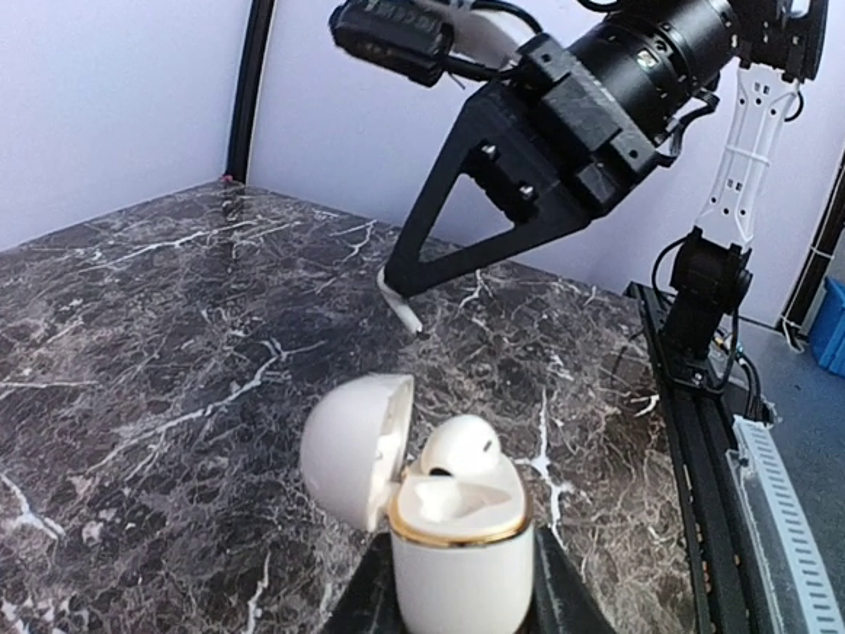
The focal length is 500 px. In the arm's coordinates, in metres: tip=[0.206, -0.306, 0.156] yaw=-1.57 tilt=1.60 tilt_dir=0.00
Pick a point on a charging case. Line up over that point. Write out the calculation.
Charging case: pixel (460, 528)
Spot straight below the gripper: (465, 551)
Offset right in the picture ~ -0.008 m
Offset up in the picture ~ -0.018 m, ignoring height (the point only appears above the landing spot because of the viewpoint)
Picture right, in the arm's axes = (cos(yaw), sin(yaw)) = (cos(-1.57), sin(-1.57)) = (0.001, -1.000)
Picture up, in the arm's axes = (-sin(yaw), cos(yaw)) = (1.000, 0.001)
Move = offset right * picture right + offset up * picture up = -0.008 * (0.001, -1.000) + (-0.018) * (1.000, 0.001) = (-0.018, 0.008) m
Target = tip + move = (0.206, -0.306) + (-0.018, 0.008) = (0.188, -0.298) m
Distance to move = sqrt((-0.018)**2 + 0.008**2) = 0.01970 m
Lined up already (within 0.02 m)? 0.01970 < 0.02, so yes
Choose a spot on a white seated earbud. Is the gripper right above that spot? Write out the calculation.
White seated earbud: pixel (463, 448)
Spot straight below the gripper: (465, 551)
Offset right in the picture ~ -0.006 m
Offset up in the picture ~ 0.004 m
Picture right, in the arm's axes = (cos(yaw), sin(yaw)) = (cos(-1.57), sin(-1.57)) = (0.001, -1.000)
Picture up, in the arm's axes = (-sin(yaw), cos(yaw)) = (1.000, 0.001)
Move = offset right * picture right + offset up * picture up = -0.006 * (0.001, -1.000) + 0.004 * (1.000, 0.001) = (0.004, 0.006) m
Target = tip + move = (0.206, -0.306) + (0.004, 0.006) = (0.210, -0.300) m
Distance to move = sqrt(0.004**2 + 0.006**2) = 0.007 m
Lined up (within 0.02 m)? 0.007 < 0.02, so yes
